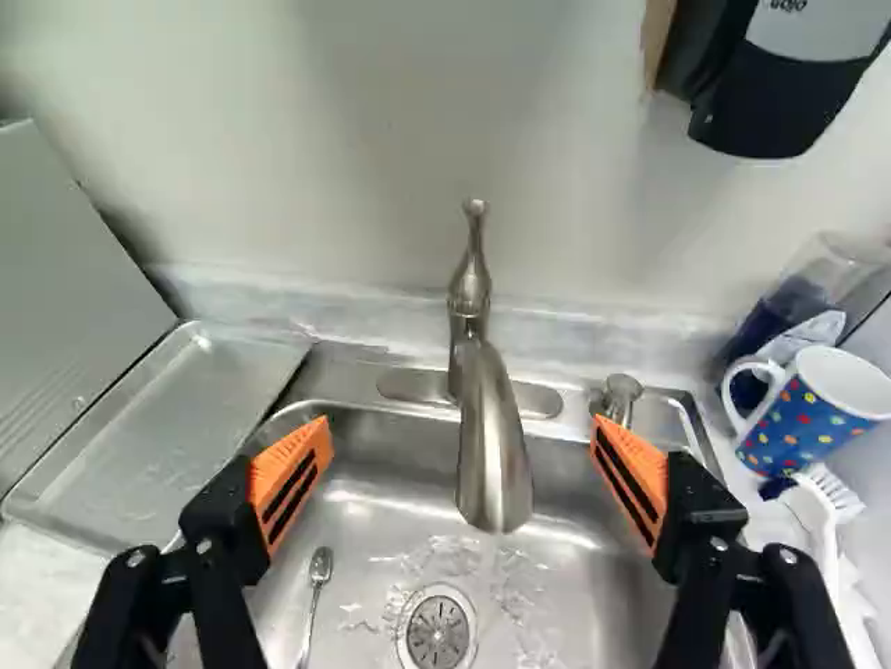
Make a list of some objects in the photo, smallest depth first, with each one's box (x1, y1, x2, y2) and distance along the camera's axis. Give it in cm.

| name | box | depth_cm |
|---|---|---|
| metal faucet | [447, 199, 533, 532] | 19.7 |
| black soap dispenser | [657, 0, 891, 159] | 19.9 |
| blue polka dot mug | [721, 346, 891, 478] | 28.9 |
| white scrub brush | [778, 463, 865, 603] | 31.3 |
| metal tray | [0, 322, 312, 553] | 38.8 |
| sink drain strainer | [397, 584, 476, 669] | 46.0 |
| metal spoon | [297, 546, 333, 669] | 48.9 |
| stainless steel sink | [249, 346, 713, 669] | 48.9 |

